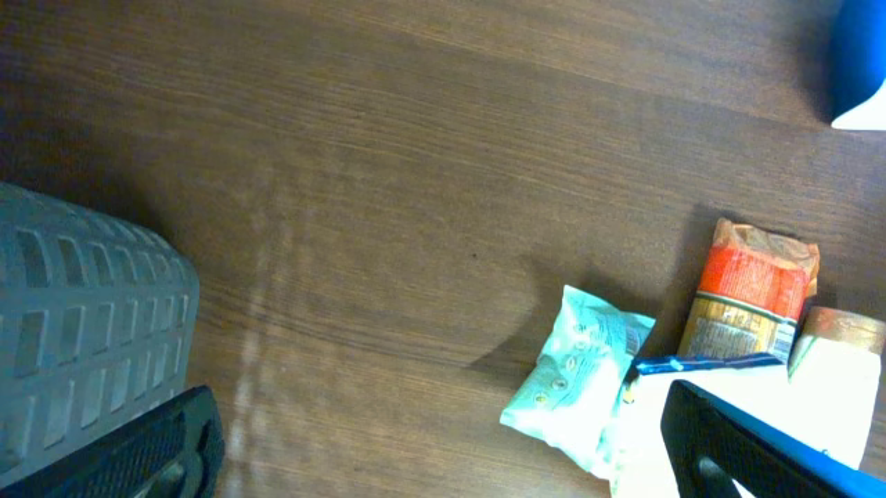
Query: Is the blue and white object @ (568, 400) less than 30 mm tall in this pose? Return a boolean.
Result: False
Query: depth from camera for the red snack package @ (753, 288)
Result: 351 mm
